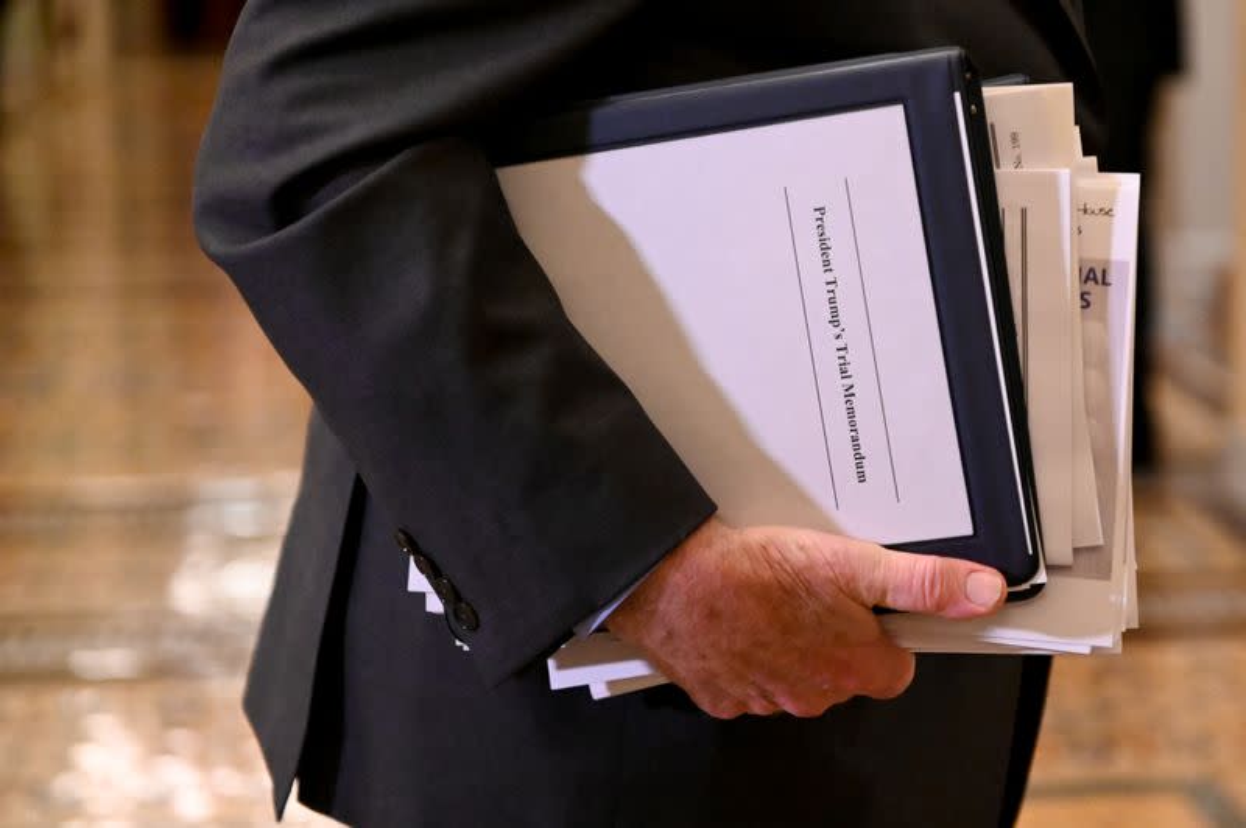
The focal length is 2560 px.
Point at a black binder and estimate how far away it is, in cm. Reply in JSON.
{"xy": [944, 231], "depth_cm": 122.1}
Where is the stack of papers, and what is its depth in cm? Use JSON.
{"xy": [1062, 402], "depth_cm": 124.6}
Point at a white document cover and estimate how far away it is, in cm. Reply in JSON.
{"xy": [765, 316], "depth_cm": 125.5}
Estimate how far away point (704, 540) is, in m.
1.244
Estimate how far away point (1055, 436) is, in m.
1.249
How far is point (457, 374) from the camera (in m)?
1.210
